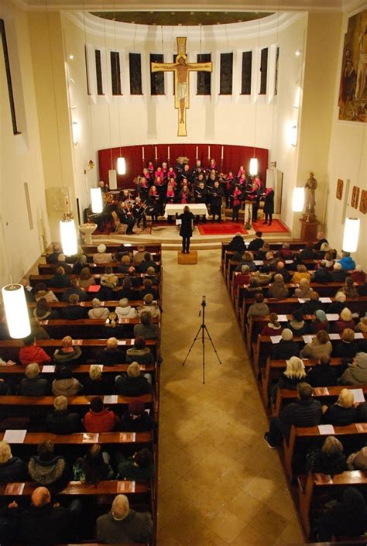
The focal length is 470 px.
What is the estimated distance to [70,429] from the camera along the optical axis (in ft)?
16.4

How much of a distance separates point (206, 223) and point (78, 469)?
39.0 feet

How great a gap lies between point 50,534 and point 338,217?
34.6 feet

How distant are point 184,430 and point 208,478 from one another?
2.91ft

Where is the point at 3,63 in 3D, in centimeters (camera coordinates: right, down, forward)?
(-379, -440, 982)

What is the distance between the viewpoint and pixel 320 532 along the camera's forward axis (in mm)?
4266

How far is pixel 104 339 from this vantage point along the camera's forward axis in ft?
23.3

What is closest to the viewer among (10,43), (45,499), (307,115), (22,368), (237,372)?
(45,499)

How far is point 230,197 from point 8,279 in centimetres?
981

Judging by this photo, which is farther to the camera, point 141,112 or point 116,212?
point 141,112

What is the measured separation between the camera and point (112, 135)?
1788 cm

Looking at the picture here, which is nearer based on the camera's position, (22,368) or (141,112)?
(22,368)

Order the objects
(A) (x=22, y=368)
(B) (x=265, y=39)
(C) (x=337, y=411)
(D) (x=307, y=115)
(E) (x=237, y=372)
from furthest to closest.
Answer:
(B) (x=265, y=39) > (D) (x=307, y=115) > (E) (x=237, y=372) > (A) (x=22, y=368) > (C) (x=337, y=411)

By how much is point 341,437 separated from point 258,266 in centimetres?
538

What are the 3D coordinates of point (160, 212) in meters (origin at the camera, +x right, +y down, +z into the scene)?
(-0.80, -2.11, 16.28)

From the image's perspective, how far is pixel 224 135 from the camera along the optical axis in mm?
18438

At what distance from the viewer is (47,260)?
10.2 meters

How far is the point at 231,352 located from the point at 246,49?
42.6 feet

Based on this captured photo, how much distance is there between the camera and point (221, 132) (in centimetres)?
1845

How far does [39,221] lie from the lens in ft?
39.4

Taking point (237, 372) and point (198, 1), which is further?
point (198, 1)

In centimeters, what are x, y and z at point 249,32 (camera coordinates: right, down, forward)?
(233, -845, 1642)

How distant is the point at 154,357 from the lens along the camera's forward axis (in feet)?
22.1
